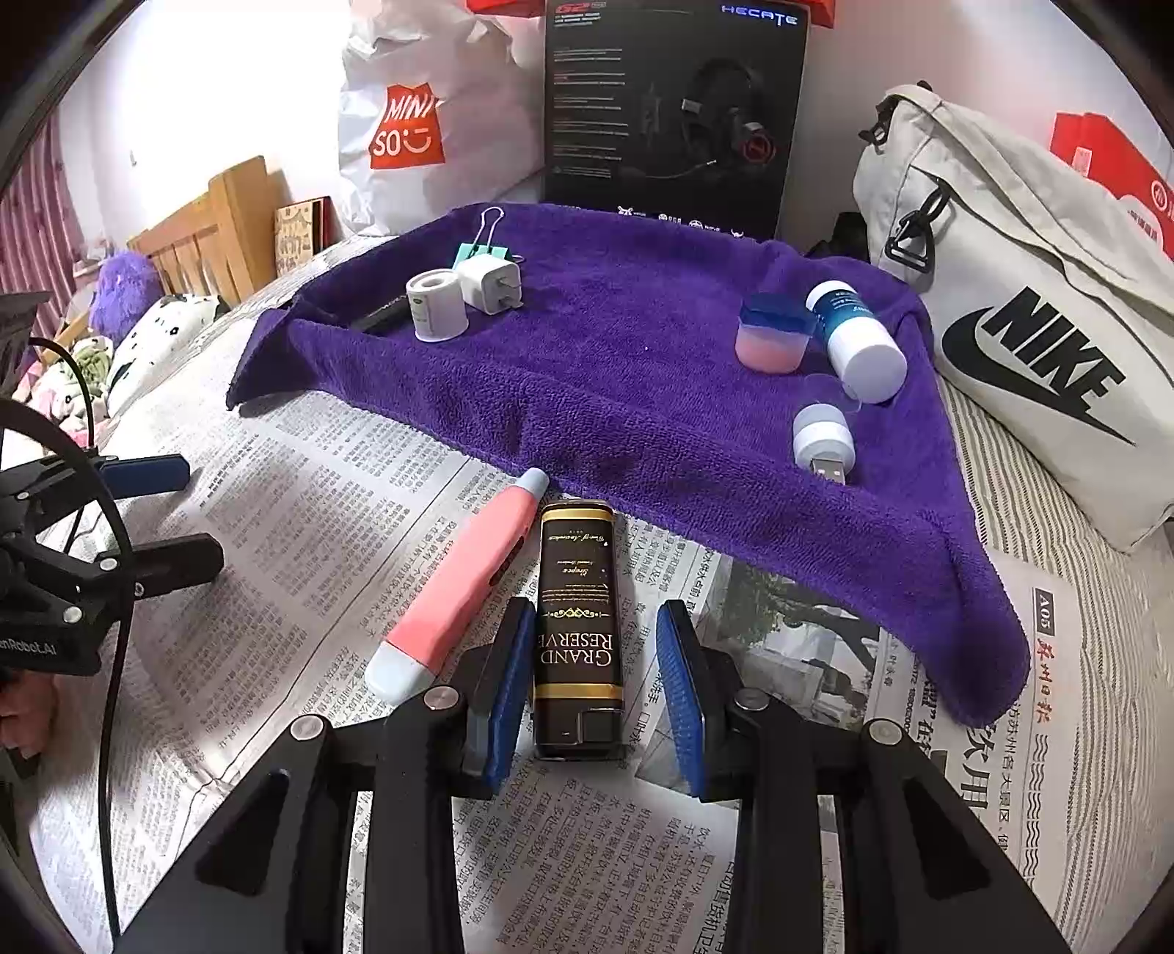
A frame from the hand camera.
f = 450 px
Who is nearer to the camera, the pink pen-shaped tube at pixel [463, 583] or the newspaper at pixel [308, 514]?
the pink pen-shaped tube
How broad is the pink pen-shaped tube at pixel [463, 583]?
0.017 meters
Please estimate how far the newspaper at pixel [308, 514] lies from the purple towel at pixel [623, 381].
0.142 meters
